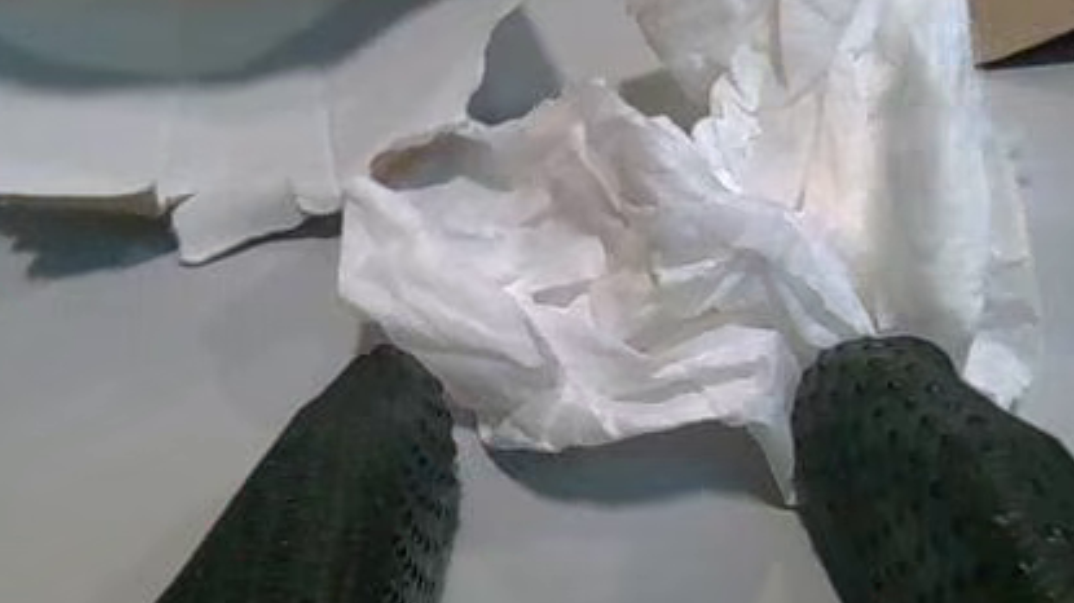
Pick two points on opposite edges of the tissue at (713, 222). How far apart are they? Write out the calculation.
Physical size ≈ 6.7 cm
Edge pixels: (408, 349), (984, 111)
Size in the image = sqrt((984 - 408)^2 + (349 - 111)^2) = 623 px
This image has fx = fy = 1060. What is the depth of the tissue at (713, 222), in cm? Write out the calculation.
Distance = focal length * physical size / size in the image = 1060 * 6.7 / 623 = 11.4 cm
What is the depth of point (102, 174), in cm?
14.2
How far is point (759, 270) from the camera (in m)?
0.101
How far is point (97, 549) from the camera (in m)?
0.106
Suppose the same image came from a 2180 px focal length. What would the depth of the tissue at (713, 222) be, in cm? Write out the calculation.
Distance = focal length * physical size / size in the image = 2180 * 6.7 / 623 = 23.4 cm
